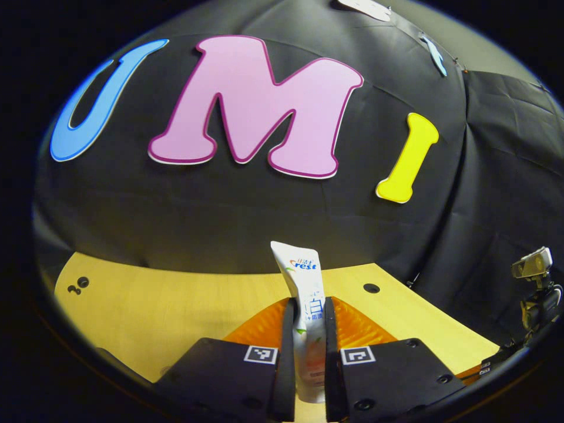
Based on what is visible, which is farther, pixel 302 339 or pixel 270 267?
pixel 270 267

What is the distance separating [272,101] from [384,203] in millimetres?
404

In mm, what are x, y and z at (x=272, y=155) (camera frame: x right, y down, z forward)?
(-21, -118, 340)

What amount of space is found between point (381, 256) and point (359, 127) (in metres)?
0.479

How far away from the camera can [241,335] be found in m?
0.079

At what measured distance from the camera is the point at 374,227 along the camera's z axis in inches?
19.50

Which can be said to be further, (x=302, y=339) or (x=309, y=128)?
(x=309, y=128)

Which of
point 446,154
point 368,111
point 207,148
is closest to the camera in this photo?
point 207,148

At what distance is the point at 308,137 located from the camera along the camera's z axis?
33.9 cm

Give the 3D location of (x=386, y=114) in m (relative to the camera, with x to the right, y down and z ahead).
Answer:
(0.242, -0.276, 0.352)

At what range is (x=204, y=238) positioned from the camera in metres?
0.389

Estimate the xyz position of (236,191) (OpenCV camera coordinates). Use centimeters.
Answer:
(-8.9, -4.4, 35.6)

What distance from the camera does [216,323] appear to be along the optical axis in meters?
0.301

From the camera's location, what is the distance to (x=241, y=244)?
0.417m

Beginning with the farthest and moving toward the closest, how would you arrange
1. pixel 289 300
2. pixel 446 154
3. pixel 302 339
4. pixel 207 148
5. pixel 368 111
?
pixel 446 154, pixel 368 111, pixel 207 148, pixel 289 300, pixel 302 339

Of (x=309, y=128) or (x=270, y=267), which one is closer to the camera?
(x=309, y=128)

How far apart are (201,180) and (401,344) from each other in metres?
0.369

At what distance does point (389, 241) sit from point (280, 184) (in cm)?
42.7

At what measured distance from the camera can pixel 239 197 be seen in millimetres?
364

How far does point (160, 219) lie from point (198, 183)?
12.9 centimetres

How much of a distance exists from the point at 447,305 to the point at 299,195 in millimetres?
909

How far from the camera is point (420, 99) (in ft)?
1.138

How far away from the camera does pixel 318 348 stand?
0.268 ft
